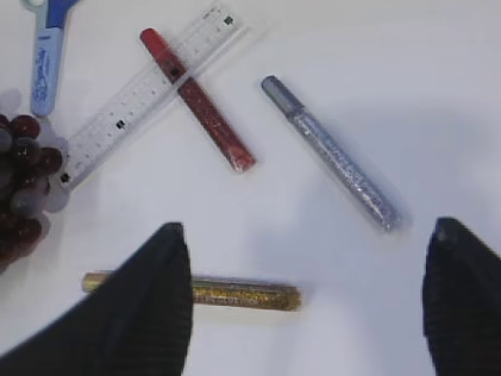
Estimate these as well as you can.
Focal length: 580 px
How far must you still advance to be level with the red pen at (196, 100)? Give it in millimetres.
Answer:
254 mm.
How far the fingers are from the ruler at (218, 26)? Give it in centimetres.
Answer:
28.9 cm.
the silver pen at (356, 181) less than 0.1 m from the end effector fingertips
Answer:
No.
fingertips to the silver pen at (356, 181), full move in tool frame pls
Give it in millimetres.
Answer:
34 mm right, then 105 mm down, then 197 mm forward.
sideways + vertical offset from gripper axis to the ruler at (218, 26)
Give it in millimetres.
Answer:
52 mm left, then 35 mm down.
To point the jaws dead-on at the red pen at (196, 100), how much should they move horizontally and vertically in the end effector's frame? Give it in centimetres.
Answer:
6.6 cm left, then 7.7 cm down.
